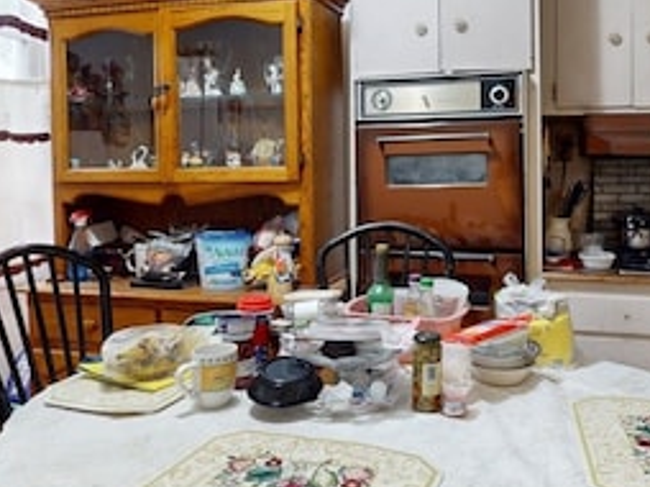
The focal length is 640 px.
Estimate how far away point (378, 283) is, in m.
1.399
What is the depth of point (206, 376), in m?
1.104
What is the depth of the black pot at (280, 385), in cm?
107.2
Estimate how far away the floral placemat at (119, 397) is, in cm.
114.0
